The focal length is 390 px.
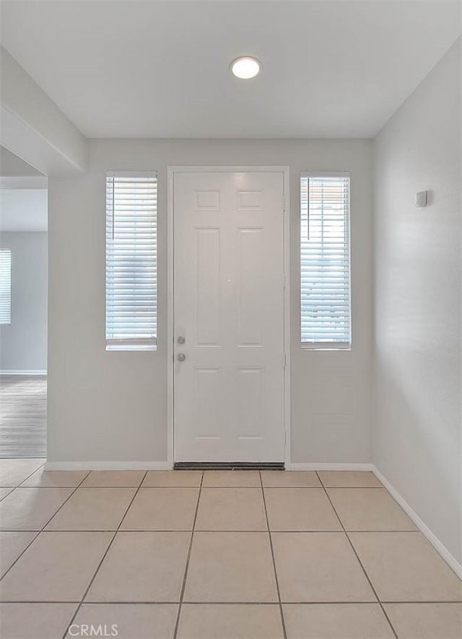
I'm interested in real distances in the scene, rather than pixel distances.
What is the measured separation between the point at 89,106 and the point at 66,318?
61.6 inches

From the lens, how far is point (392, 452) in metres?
2.78

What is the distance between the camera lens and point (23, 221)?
6.60 meters

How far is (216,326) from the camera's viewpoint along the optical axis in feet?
10.4

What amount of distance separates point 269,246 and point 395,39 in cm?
153

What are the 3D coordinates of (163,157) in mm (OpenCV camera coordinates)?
(-541, -1298, 3154)

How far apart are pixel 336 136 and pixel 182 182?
4.17ft

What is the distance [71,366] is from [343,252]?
2386 millimetres

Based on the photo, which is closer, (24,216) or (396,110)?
(396,110)

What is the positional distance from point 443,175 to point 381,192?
87 centimetres

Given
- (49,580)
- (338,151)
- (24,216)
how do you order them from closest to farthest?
(49,580)
(338,151)
(24,216)

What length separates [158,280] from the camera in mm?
3178

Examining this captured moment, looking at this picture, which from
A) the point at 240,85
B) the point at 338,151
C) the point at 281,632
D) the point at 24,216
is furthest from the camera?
the point at 24,216

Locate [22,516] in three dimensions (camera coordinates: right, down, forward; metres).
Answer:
(-1.32, 1.24, 2.49)

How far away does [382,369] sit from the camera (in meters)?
2.97

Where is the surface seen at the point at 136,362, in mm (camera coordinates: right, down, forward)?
(-760, 346, 3176)

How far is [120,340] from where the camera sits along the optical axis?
319 cm

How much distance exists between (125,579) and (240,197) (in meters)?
2.64

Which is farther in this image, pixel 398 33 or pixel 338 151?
pixel 338 151

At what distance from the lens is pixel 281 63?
2.12m

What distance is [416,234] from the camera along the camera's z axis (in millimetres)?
2393

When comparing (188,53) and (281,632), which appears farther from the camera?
(188,53)

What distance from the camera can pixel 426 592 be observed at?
1.83 metres
